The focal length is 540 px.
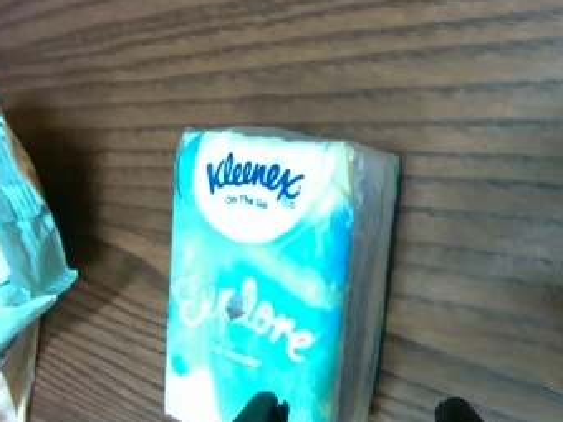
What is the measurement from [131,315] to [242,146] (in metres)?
0.091

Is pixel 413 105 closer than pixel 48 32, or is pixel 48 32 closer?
pixel 413 105

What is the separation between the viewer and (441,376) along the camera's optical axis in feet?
0.422

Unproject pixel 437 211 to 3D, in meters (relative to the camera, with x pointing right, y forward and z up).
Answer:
(0.038, 0.128, 0.000)

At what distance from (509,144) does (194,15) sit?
0.105 meters

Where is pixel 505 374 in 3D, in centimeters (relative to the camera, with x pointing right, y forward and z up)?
(5.3, 11.9, -3.9)

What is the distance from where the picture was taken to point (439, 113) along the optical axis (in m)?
0.127

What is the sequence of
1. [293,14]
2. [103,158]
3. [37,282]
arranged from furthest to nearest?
[103,158] > [37,282] > [293,14]

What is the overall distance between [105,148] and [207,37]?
2.22 inches

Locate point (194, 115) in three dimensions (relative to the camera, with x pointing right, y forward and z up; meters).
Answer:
(-0.026, 0.173, 0.029)

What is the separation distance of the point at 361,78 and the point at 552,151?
52 millimetres

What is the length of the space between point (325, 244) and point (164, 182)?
0.082 meters

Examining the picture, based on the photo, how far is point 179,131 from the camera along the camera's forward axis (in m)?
0.177

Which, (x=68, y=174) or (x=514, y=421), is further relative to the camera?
(x=68, y=174)

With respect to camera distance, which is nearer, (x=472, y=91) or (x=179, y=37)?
(x=472, y=91)

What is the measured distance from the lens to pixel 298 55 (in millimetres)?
150

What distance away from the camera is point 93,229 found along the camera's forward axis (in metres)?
0.202

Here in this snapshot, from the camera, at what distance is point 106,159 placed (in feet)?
0.646

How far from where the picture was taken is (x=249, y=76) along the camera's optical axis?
0.526 feet

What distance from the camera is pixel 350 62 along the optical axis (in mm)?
141

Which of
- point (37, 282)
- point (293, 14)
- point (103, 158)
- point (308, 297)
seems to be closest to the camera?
point (308, 297)

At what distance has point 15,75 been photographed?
0.225 m

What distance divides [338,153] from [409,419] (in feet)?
0.237
